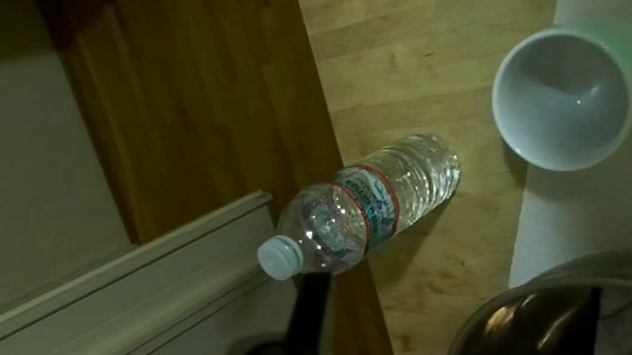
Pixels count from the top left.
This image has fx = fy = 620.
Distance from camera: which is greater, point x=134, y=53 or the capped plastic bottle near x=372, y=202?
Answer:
Point x=134, y=53
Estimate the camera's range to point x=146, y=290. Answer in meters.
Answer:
1.745 m
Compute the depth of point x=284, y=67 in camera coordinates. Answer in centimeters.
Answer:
182.3 cm
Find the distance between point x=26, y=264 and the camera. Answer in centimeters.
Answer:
243.2 cm
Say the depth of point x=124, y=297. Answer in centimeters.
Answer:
170.2 cm
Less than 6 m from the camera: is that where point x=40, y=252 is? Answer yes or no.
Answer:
Yes
